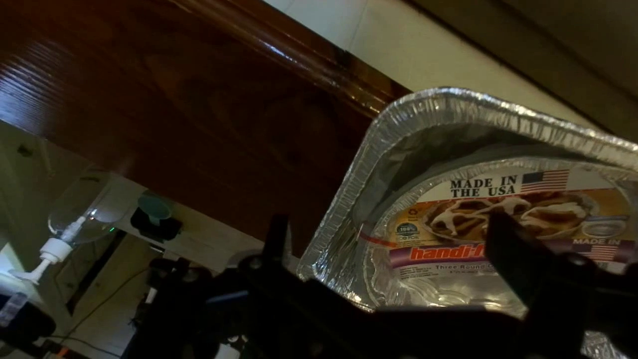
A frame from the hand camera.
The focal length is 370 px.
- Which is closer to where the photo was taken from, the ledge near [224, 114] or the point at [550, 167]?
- The point at [550, 167].
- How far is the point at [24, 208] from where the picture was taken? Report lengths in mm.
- 1236 mm.
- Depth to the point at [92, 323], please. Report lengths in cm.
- 234.6 cm.
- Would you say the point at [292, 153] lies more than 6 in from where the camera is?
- Yes.
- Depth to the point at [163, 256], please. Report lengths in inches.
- 50.3 in.
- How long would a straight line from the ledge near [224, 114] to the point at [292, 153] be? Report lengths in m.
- 0.067 m.
